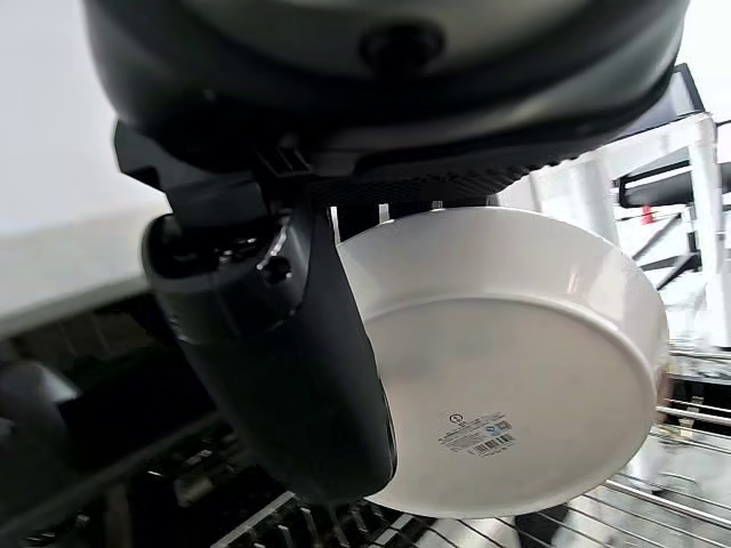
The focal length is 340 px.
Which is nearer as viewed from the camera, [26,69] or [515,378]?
[515,378]

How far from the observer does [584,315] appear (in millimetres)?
97

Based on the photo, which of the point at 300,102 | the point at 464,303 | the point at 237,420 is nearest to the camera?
the point at 300,102

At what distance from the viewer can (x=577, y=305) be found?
0.10 meters

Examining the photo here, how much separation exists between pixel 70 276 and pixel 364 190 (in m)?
0.18

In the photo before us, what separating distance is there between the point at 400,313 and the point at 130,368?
0.623 feet

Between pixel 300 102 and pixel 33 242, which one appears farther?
pixel 33 242

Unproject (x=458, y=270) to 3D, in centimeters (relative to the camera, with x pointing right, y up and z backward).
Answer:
(2.6, 0.5, -9.6)

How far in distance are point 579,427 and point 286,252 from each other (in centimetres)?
13.6

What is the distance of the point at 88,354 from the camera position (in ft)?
0.64

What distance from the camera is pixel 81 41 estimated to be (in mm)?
200

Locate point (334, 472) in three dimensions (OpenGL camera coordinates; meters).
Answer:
(-0.007, -0.042, -0.077)

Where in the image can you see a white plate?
(515, 364)

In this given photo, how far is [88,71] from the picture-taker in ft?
0.64

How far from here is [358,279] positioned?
0.343ft

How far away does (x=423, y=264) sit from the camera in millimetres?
99

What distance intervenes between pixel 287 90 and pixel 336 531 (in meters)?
0.33

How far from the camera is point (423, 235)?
0.10 meters
